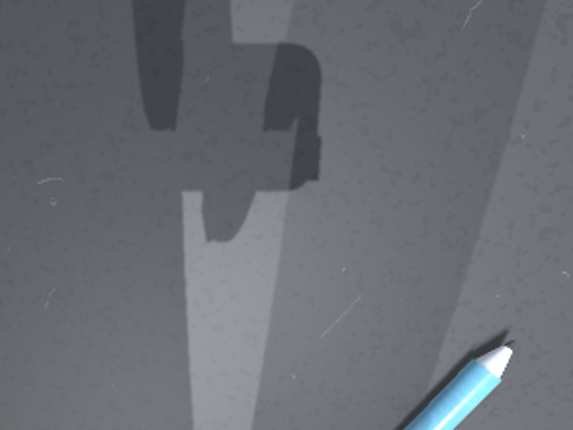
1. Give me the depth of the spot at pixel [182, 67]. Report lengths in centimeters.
20.6 cm.
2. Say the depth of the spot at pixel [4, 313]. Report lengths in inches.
8.1 in.
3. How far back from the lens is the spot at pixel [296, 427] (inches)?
9.7 in.
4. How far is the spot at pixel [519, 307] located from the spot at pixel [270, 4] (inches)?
7.0 in.
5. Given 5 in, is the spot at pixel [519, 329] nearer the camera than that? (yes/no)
No.
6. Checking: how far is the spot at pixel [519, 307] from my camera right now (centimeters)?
25.5 cm.
